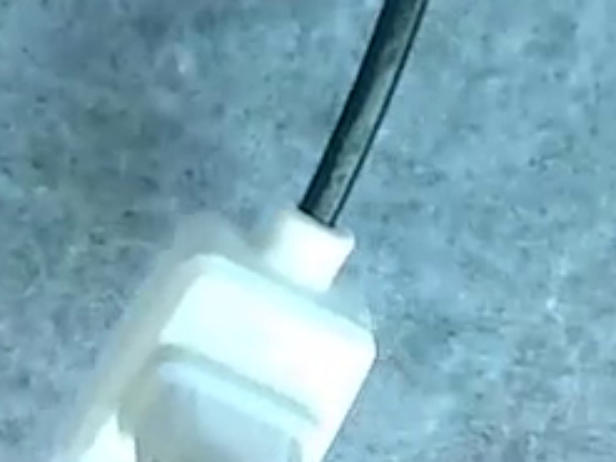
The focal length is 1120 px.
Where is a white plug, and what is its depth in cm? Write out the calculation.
Position in the image: (238, 363)
Edges: (98, 376), (320, 460)
Apparent size = √((320 − 98)² + (460 − 376)²) = 237 px
Physical size ≈ 3.3 cm
Distance from the camera = focal length × physical size ÷ apparent size = 1120 × 3.3 ÷ 237 = 15.6 cm
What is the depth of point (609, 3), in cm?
15.6
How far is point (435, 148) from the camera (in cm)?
16.8
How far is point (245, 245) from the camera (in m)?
0.150
